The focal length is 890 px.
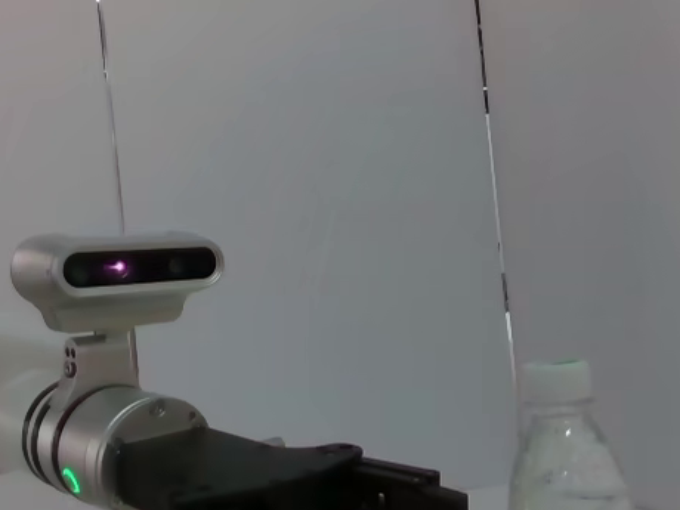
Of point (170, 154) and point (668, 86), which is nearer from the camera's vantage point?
point (668, 86)

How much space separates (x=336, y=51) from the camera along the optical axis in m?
0.933

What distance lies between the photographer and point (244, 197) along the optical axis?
2.925 ft

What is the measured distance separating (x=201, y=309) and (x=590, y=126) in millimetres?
408

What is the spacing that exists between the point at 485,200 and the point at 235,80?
0.985ft

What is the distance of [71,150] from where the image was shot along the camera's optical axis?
0.839 m

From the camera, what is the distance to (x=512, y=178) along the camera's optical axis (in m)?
0.959

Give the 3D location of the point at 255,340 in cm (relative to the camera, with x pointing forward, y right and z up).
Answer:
(88.7, -8.4, -8.5)

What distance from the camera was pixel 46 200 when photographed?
829 mm

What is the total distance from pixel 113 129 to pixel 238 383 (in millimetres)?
272

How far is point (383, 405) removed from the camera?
930 mm

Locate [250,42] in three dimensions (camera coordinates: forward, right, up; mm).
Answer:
(903, -89, 213)

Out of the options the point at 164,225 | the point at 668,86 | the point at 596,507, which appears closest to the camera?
the point at 596,507

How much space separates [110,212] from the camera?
2.781ft

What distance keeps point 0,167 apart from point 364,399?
416 mm

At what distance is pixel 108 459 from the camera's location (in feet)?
1.279

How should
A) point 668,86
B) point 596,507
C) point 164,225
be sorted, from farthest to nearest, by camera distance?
point 164,225, point 668,86, point 596,507

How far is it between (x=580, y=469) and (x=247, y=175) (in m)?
0.557

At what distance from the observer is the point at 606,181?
32.46 inches

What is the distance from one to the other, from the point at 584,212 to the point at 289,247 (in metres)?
0.291

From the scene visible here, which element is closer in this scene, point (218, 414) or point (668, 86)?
point (668, 86)

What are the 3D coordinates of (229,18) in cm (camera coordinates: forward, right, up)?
(89.7, -10.9, 23.5)
